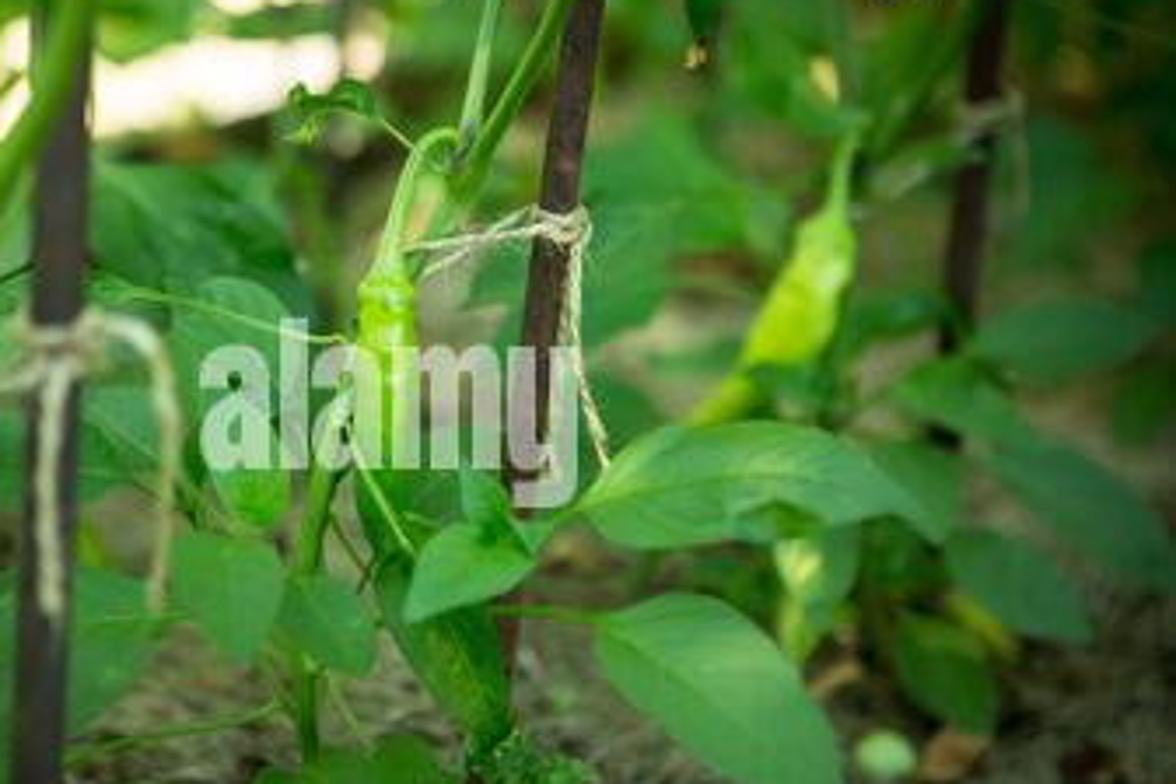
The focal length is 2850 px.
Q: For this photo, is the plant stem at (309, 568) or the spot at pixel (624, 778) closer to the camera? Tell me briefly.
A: The nearer one is the plant stem at (309, 568).
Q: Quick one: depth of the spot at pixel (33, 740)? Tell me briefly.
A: About 92.2 cm.
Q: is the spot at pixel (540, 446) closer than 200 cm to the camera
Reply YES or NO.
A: YES
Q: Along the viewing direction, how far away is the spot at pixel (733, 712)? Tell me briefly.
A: It's roughly 96.0 cm from the lens.
